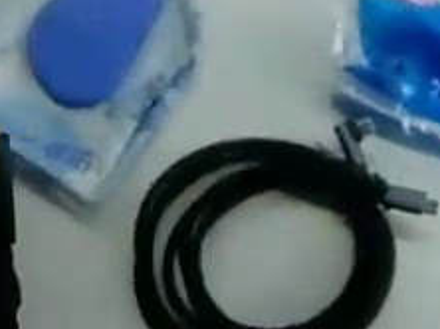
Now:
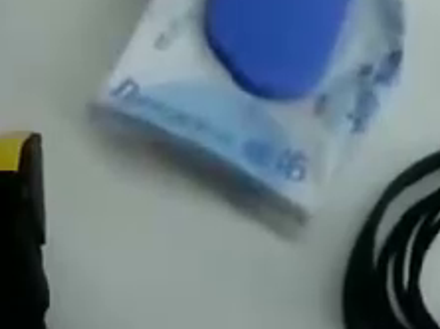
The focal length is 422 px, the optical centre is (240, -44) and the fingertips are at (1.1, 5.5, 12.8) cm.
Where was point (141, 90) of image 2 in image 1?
out of view
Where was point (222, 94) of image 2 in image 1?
[34, 105]
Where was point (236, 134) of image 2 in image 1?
[41, 137]
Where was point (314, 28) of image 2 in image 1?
[114, 45]
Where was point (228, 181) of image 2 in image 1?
[39, 178]
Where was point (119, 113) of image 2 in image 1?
out of view
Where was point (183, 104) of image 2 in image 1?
[1, 114]
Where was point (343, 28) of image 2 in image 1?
[144, 43]
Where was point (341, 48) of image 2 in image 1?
[140, 61]
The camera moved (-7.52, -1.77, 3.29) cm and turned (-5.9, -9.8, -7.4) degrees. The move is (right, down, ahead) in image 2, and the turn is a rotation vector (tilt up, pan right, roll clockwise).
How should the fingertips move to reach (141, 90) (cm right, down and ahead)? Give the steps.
In image 1: out of view, so can't triangulate
Depth ≈ 17.9 cm
Right of the camera ≈ -4.4 cm
Down from the camera ≈ 6.0 cm
From the fingertips = (right, down, depth) - fingertips = (-4.4, 6.0, 17.9) - (1.1, 5.5, 12.8) = (-5.5, 0.5, 5.1) cm
Between the fingers? no
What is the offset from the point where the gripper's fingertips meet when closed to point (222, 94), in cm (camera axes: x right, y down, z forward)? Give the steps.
In image 1: (34, 105)
Lens distortion: too large to triangulate
Depth ≈ 18.8 cm
Right of the camera ≈ -0.8 cm
Down from the camera ≈ 6.4 cm
From the fingertips = (right, down, depth) - fingertips = (-0.8, 6.4, 18.8) - (1.1, 5.5, 12.8) = (-1.9, 0.9, 6.0) cm
Between the fingers? no
